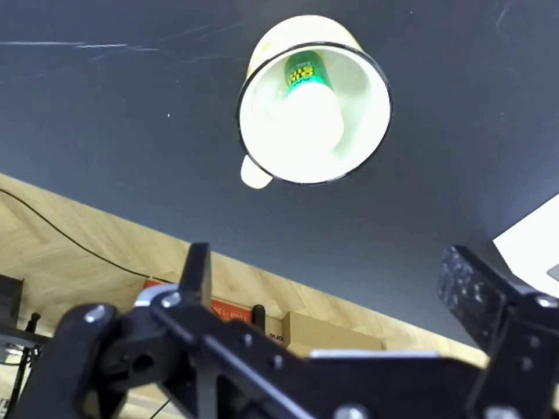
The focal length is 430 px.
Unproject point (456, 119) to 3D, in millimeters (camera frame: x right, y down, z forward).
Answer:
(145, -74, 363)

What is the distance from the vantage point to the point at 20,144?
1.206 ft

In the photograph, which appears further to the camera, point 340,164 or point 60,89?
point 60,89

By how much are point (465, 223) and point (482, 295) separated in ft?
1.04

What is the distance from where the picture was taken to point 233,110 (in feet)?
1.16

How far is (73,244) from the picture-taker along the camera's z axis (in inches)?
56.30

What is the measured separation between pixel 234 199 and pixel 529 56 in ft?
0.86

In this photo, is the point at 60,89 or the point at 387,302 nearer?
the point at 60,89

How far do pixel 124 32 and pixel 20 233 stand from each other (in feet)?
4.39

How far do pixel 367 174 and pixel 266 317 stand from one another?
4.263 feet

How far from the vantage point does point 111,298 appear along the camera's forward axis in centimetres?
160.2

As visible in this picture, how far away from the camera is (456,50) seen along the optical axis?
32.9cm

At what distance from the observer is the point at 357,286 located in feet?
1.60

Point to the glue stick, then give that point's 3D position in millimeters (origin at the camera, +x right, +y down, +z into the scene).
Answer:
(313, 102), at (19, -60, 241)

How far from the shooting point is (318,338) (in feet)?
5.13

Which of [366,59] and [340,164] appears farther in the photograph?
[340,164]

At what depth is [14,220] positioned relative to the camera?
1.36 metres

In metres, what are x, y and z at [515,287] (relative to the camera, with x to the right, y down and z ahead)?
(0.069, 0.023, 0.132)
